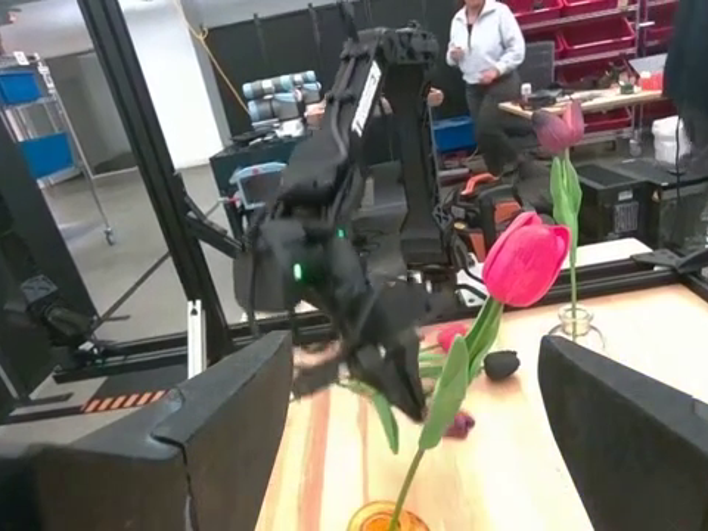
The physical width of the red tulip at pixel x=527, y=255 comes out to 3.3 cm.
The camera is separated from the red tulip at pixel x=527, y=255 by 21.7 cm.
